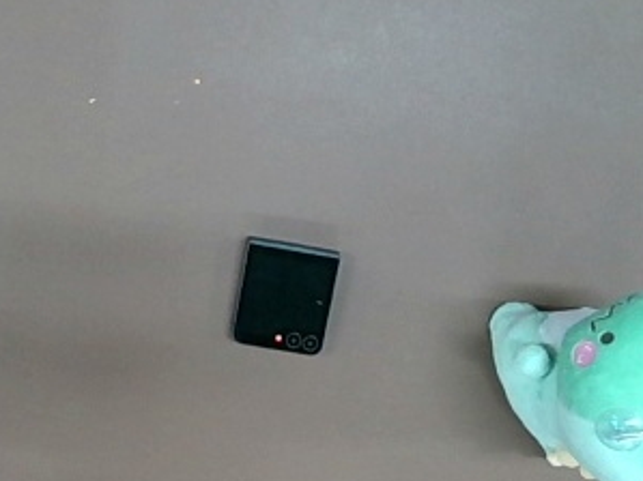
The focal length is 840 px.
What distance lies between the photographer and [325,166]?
64.4 centimetres

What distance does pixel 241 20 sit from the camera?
24.48 inches

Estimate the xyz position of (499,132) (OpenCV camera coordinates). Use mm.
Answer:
(134, -82, 653)

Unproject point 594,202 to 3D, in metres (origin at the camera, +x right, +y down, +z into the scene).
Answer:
(0.208, -0.029, 0.668)

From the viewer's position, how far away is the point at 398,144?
0.65 m

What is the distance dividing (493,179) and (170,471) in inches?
13.64

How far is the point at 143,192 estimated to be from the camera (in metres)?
0.63

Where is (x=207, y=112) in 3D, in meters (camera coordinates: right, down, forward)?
(-0.087, -0.097, 0.629)

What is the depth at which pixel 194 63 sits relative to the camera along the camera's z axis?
0.62 metres

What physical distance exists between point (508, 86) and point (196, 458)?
380mm

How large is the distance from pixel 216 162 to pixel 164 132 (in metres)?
0.04

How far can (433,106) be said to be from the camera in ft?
2.12

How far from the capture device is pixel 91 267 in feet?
2.09

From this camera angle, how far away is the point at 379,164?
648 mm

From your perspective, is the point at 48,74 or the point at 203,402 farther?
the point at 203,402

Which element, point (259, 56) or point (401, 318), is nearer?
point (259, 56)

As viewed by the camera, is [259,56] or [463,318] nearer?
[259,56]

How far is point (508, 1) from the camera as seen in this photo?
0.64 m

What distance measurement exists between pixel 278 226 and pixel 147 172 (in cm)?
10.9

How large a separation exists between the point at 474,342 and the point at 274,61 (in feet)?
0.89

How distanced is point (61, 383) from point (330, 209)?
10.06 inches
